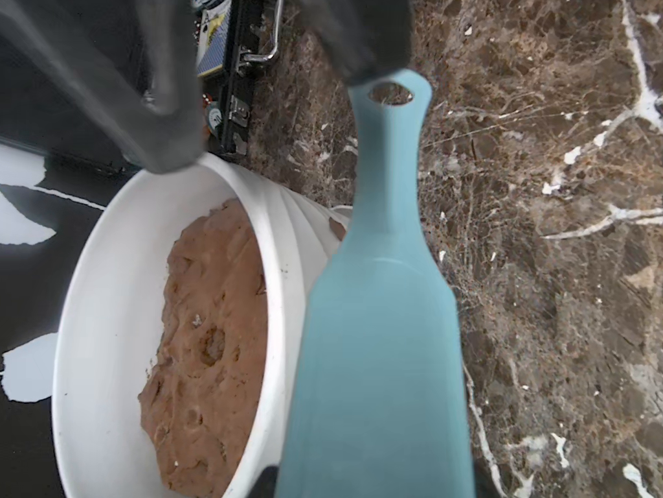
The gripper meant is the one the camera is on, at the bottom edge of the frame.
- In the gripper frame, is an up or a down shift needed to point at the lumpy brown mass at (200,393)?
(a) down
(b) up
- a
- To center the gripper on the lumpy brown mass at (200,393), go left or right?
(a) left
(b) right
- a
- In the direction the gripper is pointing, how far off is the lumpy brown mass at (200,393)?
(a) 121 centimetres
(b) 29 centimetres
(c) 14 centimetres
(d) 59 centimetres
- c
